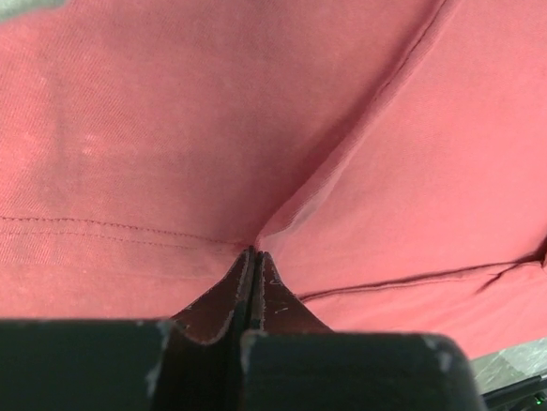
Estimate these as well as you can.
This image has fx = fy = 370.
How far off is the spot at pixel <108, 49> from whoever took this picture? Report lengths in centimetres. Digits only. 10.8
Give me the depth of the spot at pixel <364, 305>. Report lengths in centimetres. Digits only. 22.7
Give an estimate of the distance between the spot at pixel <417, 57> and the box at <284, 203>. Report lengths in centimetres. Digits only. not found
Point to the red fabric. <368, 129>
